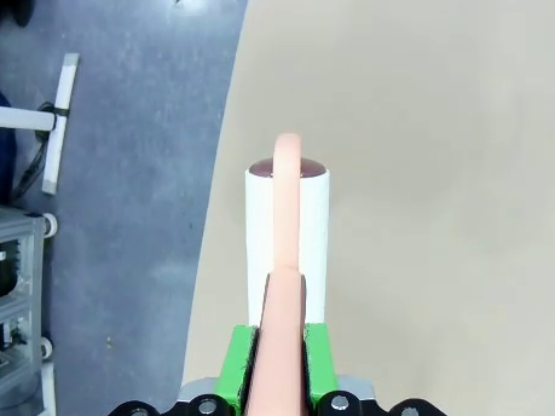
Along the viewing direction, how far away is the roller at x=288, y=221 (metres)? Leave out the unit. 0.196
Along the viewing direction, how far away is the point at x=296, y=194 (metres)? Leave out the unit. 0.199
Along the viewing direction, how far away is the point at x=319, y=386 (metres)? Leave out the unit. 0.114
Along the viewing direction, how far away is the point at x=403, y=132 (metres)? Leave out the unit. 0.388
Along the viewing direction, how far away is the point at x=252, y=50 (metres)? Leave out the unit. 0.408
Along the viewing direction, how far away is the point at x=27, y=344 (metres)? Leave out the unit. 1.305
